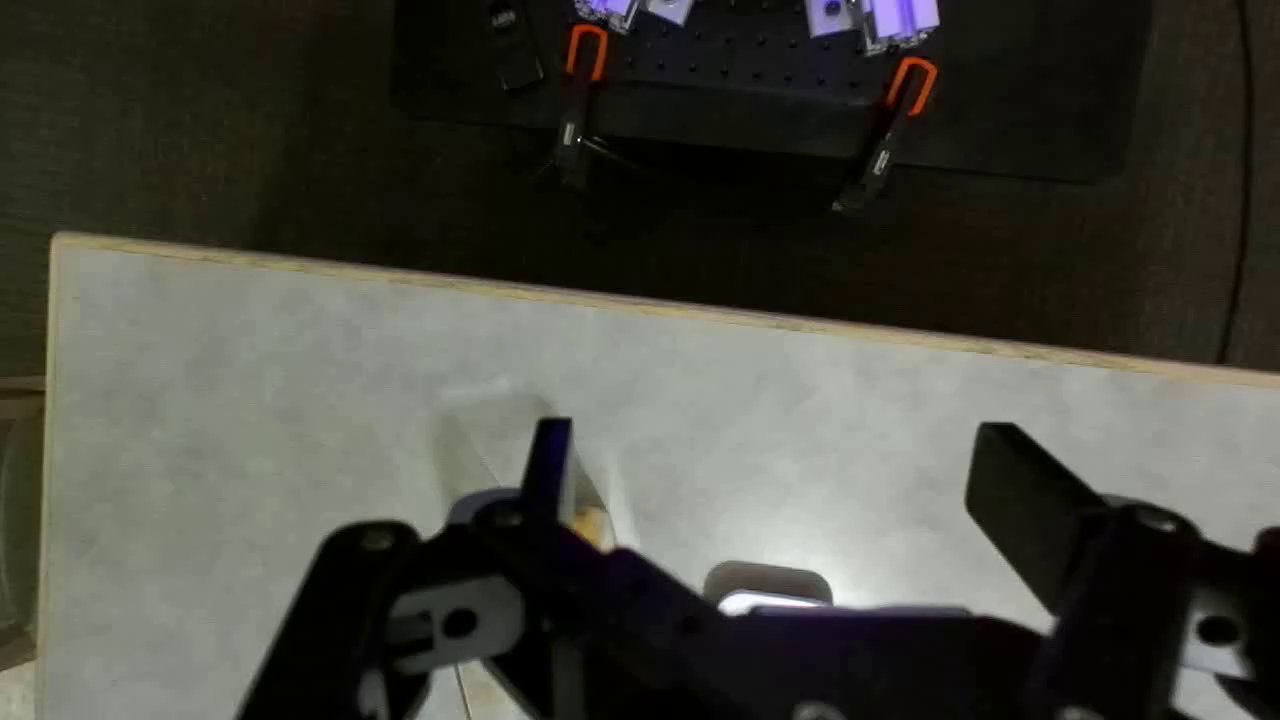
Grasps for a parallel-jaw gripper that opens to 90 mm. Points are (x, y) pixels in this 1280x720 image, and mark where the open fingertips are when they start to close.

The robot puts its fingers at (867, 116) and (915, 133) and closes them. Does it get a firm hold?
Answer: Yes

